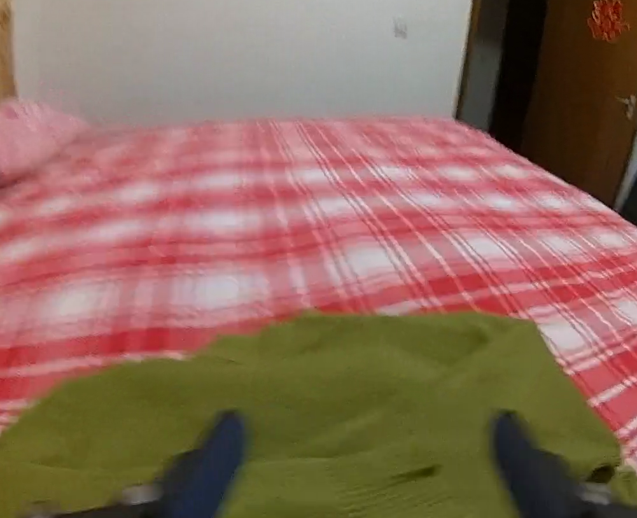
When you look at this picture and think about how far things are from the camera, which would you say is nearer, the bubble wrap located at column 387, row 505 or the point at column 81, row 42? No bubble wrap in view
How far is the sweater located at column 314, row 389 from me, looking through this camera? (Unit: inches) A rough figure will do. 10
